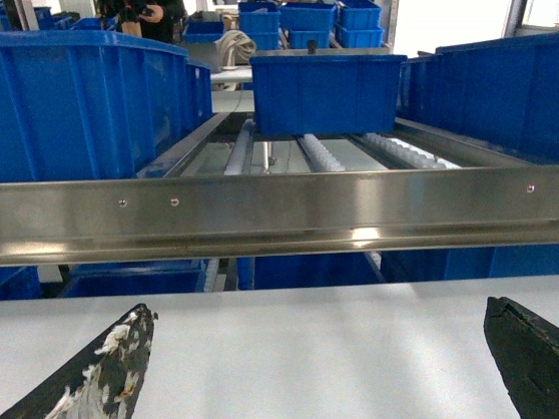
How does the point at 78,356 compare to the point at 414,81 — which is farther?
the point at 414,81

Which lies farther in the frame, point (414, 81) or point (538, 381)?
point (414, 81)

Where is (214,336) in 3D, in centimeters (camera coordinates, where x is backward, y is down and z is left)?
(-47.5, 15.0, 7.6)

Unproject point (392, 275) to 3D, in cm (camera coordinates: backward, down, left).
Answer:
(-107.5, 17.6, -30.2)

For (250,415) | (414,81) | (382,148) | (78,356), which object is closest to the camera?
(78,356)

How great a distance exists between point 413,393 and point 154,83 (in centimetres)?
52.2

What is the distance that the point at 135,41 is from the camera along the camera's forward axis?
487 millimetres

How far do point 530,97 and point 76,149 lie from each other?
23.77 inches

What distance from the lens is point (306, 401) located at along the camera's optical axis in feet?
1.290

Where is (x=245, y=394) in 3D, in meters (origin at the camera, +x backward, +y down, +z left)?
(-0.402, 0.187, 0.034)

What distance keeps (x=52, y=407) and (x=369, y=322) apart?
18.16 inches

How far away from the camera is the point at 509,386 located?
0.301 ft

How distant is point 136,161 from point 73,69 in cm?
12.7

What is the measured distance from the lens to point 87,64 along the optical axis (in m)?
0.414

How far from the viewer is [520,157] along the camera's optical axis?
0.560m

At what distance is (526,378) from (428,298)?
0.471 meters

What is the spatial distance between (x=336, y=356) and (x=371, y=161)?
19.90 inches

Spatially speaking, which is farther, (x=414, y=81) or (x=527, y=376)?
(x=414, y=81)

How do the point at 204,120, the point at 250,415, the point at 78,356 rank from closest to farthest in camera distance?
the point at 78,356, the point at 250,415, the point at 204,120

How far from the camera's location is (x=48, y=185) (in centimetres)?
43.4

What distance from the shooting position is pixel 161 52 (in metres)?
0.632

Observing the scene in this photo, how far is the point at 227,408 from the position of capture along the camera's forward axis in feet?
1.273

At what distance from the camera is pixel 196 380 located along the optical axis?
0.419 metres
